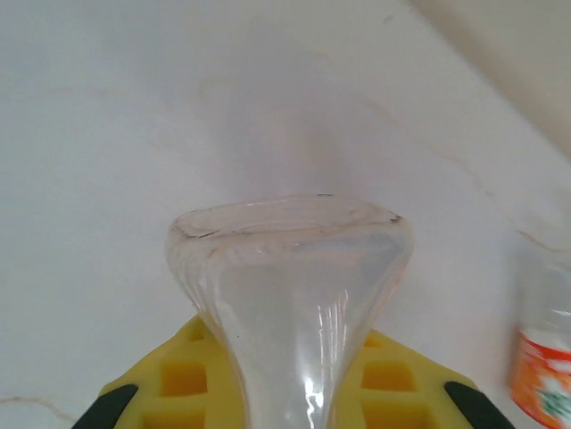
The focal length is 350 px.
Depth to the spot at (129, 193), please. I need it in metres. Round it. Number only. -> 0.17
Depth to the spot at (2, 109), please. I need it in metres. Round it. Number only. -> 0.16
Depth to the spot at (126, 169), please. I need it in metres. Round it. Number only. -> 0.17
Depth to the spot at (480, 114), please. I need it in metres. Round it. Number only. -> 0.23
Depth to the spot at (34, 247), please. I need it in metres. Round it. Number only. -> 0.16
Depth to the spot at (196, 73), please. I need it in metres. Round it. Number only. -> 0.18
